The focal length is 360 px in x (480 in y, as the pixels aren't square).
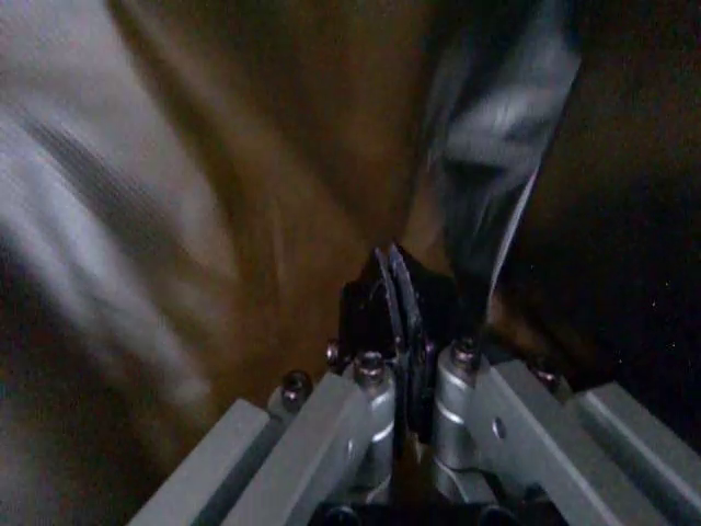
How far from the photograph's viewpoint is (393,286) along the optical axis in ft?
0.381
